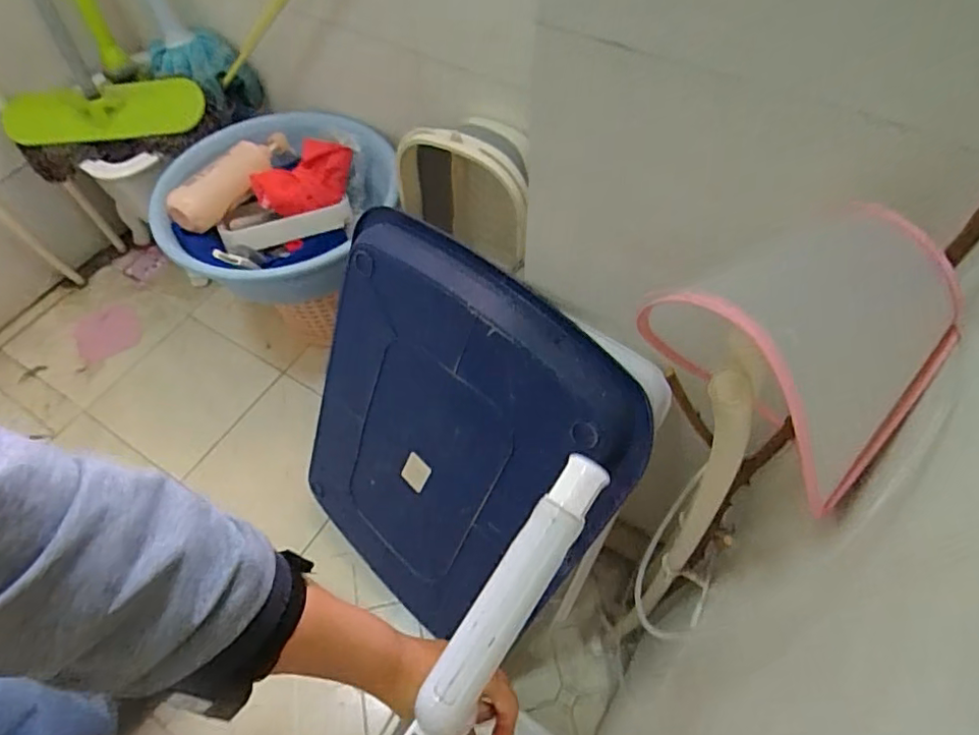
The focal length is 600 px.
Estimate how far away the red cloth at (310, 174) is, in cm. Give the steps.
Endpoints: (250, 177), (349, 177)
Physical span ≈ 21.2 cm
Span in pixels = 349 − 250 = 99 px
Depth = focal length × physical span / span in pixels = 600 × 21.2 / 99 = 128.5 cm
